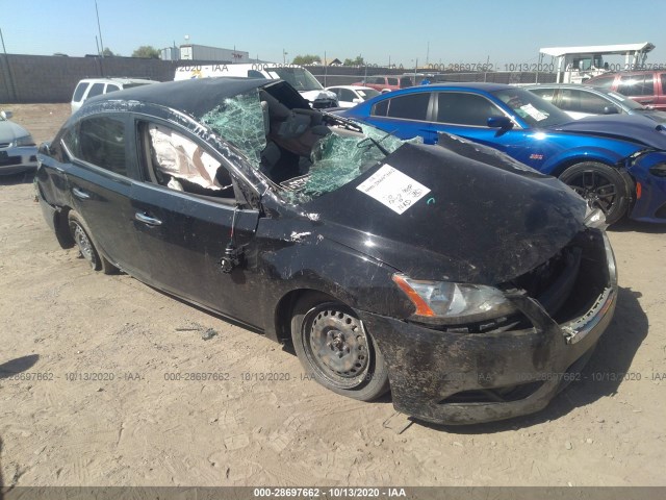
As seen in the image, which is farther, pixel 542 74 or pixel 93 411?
pixel 542 74

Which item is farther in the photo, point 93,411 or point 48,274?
point 48,274

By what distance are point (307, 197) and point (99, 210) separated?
2.07 metres

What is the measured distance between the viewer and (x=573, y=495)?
2.14 m

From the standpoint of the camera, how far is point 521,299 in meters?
2.27

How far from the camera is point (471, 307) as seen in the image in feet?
7.39

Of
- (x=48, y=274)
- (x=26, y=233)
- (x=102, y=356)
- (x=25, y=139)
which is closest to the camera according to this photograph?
(x=102, y=356)

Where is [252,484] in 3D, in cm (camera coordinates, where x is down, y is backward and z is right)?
(114, -230, -39)

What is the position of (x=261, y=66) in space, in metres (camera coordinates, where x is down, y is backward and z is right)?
(-5.89, -15.26, -2.28)

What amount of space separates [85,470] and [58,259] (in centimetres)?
329

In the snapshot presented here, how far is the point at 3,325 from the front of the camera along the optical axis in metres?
3.84

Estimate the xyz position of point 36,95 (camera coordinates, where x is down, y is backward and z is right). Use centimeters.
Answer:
(-869, -2677, -1664)

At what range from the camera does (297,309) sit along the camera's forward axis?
9.34 ft

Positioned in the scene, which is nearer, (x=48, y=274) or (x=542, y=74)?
(x=48, y=274)

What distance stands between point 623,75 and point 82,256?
1253cm

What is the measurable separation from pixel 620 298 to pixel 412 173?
210cm

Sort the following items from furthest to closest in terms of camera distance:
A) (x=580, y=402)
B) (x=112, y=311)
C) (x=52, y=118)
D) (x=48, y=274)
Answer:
(x=52, y=118) → (x=48, y=274) → (x=112, y=311) → (x=580, y=402)

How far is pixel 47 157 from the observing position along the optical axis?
4621mm

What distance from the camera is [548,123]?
5.64 m

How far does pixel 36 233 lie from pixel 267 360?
427cm

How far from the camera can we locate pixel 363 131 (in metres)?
4.14

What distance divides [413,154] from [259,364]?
1724 millimetres

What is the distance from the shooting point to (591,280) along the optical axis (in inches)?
113
